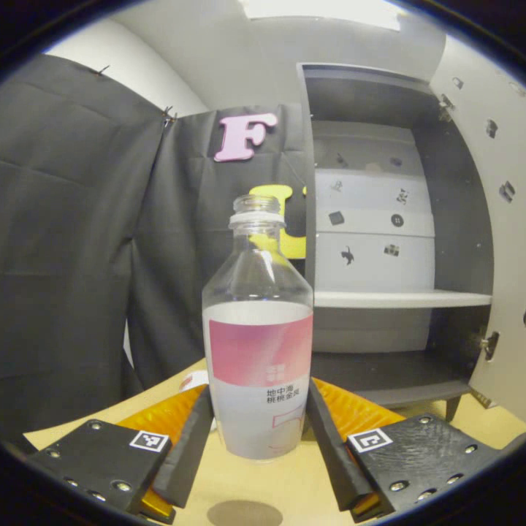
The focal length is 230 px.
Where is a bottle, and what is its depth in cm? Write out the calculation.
Location: (256, 293)
Edges: (203, 327), (312, 327)
Apparent span = 312 − 203 = 109 px
Actual span ≈ 5.4 cm
Depth = focal length × actual span / apparent span = 230 × 5.4 / 109 = 11.4 cm
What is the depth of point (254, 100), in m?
2.080
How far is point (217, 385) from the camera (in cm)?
10.7
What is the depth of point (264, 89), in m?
1.858
